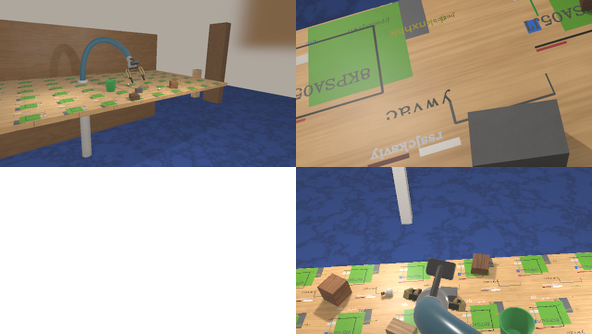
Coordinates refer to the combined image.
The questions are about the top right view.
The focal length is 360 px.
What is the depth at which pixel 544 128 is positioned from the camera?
0.177 meters

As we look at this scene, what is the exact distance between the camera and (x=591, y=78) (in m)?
0.221

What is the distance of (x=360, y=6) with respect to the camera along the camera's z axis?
4.756 ft

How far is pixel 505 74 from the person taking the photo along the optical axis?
23.6 centimetres

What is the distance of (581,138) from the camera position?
20.1cm

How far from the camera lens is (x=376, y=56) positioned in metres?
0.269

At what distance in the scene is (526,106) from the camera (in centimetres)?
18.6
